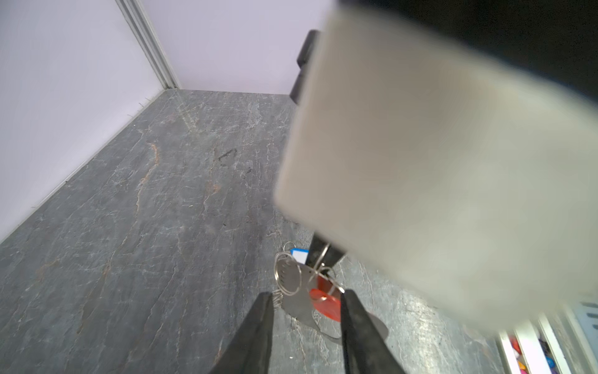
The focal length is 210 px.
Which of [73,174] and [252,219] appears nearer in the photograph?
[252,219]

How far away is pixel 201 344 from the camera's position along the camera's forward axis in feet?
0.785

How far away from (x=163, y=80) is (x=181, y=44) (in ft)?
0.427

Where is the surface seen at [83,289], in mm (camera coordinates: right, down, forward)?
(-296, 132, 283)

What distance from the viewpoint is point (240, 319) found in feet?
0.826

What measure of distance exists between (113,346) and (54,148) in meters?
0.400

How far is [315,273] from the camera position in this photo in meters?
0.116

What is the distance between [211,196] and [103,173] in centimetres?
24.4

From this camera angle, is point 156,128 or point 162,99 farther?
point 162,99

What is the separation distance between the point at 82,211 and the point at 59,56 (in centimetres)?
30.1

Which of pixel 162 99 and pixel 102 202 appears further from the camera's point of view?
pixel 162 99

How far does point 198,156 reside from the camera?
430 millimetres

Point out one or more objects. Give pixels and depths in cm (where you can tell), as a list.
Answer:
- grey marbled tabletop (145, 226): 33.7 cm
- red tag (327, 305)
- keyring (296, 304)
- blue tag (299, 256)

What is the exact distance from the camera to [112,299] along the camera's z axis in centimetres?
27.4

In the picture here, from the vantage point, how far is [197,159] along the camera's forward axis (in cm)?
42.5

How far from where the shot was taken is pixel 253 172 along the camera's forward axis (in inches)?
15.52

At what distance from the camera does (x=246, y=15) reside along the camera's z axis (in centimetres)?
49.4

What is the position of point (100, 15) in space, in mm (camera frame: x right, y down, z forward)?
(-455, -356, 472)
